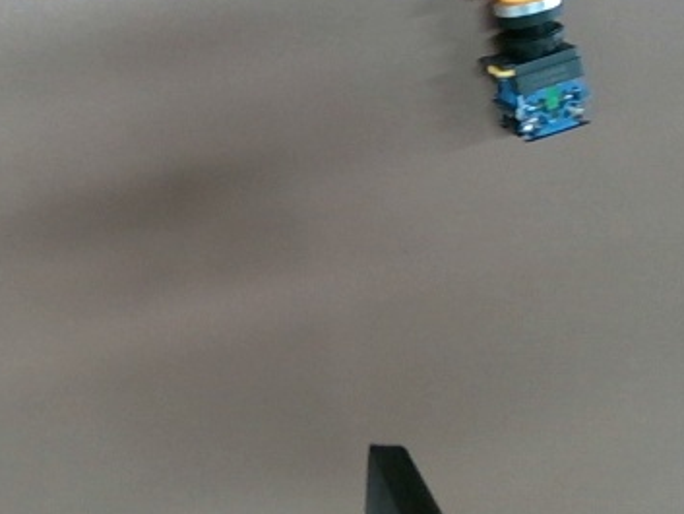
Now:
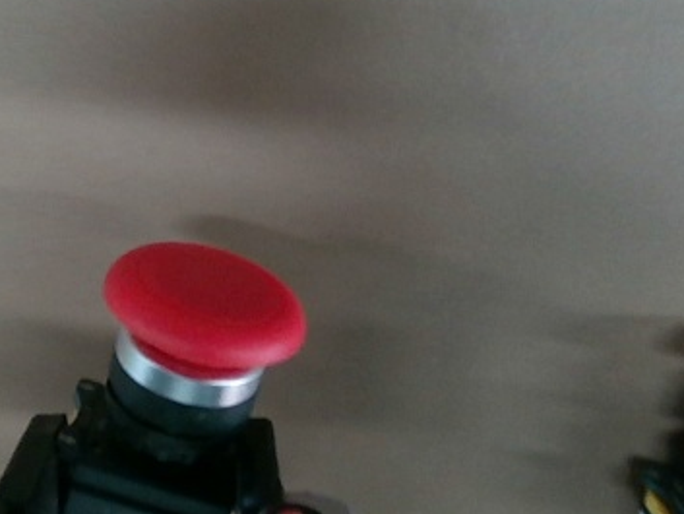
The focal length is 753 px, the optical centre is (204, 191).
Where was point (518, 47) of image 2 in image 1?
out of view
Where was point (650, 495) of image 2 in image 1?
[490, 68]
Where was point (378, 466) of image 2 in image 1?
[366, 118]
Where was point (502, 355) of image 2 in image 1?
[399, 33]
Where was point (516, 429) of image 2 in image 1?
[421, 68]
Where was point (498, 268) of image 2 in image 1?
out of view
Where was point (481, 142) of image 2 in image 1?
out of view
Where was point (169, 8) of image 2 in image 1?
out of view
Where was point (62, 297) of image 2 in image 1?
[182, 97]
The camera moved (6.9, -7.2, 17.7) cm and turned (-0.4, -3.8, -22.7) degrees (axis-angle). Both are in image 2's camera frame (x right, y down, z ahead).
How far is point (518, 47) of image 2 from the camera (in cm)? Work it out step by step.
Same point in image 1: out of view, so can't triangulate
Depth ~ 16.3 cm
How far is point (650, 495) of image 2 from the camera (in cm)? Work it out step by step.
Same point in image 1: (490, 68)
Lens distortion: small
With the camera's turn undone = (490, 68) rotated by (0.4, 3.8, 22.7) degrees = (575, 193)
Disparity in y = 193 - 495 = -302 px
Pixels from centre = 193 - 191 = 2 px
Depth = (focal length * move down - pixels from centre * move ahead) / disparity = (753 * (-7.2) - 2 * 17.7) / (-302) = (-5421.6 - 35.4) / (-302) = -5457 / (-302) = 18.1 cm
